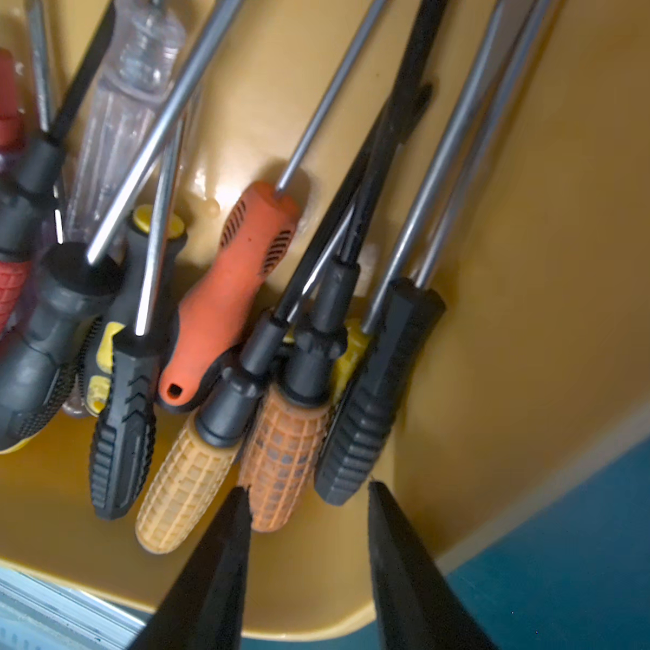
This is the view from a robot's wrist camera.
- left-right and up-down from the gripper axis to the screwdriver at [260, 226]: left: 12mm, up: 63mm
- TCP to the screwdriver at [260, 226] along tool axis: 39mm
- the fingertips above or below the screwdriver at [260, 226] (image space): below
